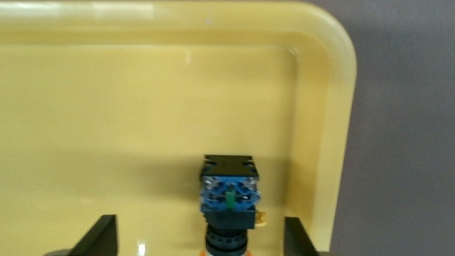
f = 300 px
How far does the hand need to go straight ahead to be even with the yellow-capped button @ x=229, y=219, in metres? About 0.018 metres, forward only.
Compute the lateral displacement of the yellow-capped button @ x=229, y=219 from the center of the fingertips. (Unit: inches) Estimate: 0.6 inches to the right.
